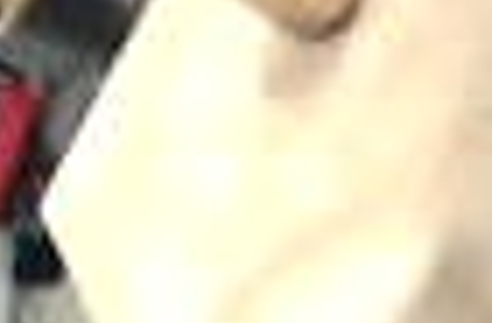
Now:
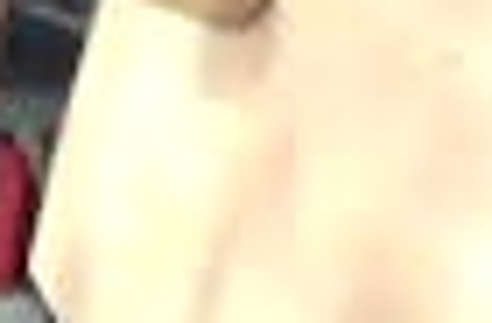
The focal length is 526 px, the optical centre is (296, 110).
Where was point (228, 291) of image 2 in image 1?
[251, 268]
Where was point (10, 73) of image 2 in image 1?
[42, 18]
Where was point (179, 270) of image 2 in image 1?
[205, 241]
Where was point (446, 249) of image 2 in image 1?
[457, 267]
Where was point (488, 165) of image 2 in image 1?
out of view
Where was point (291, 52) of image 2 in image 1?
[351, 75]
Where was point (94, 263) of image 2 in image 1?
[115, 218]
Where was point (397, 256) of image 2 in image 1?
[414, 265]
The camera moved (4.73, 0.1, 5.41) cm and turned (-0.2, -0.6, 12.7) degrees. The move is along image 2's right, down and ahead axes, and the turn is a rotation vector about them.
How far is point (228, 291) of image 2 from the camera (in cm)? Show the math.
Match in image 1: (251, 268)
Lens distortion: too large to triangulate
Estimated depth ≈ 37.5 cm
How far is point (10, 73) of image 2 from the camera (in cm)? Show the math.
Match in image 1: (42, 18)
Lens distortion: too large to triangulate
Estimated depth ≈ 213.9 cm
